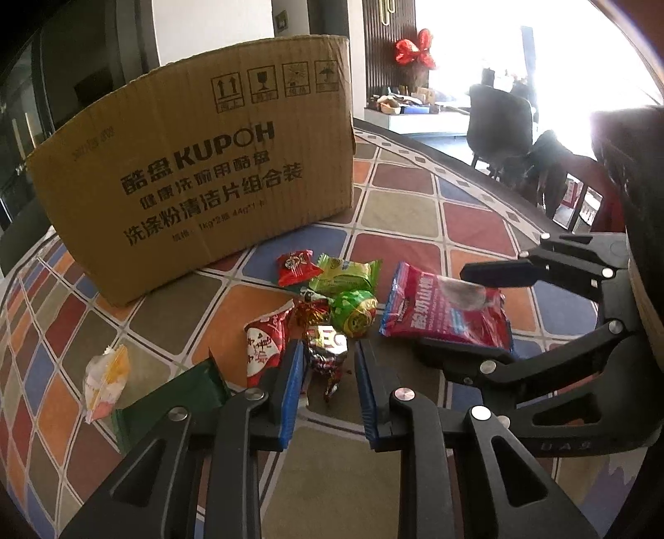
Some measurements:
Distance from camera to the spot at [355, 160]: does it exceed 60 centimetres? (yes/no) No
From the camera, how far is the spot at [187, 197]? 14.0 centimetres
Guess how far the spot at [528, 228] is from the lens. 20.4 centimetres
What's the z-distance of the spot at [436, 115] from the camera? 200.7 centimetres
How much distance separates the camera from the spot at [509, 310]? 14.5 centimetres
So how far away from us is the spot at [227, 377] in this picture? 13.0 centimetres
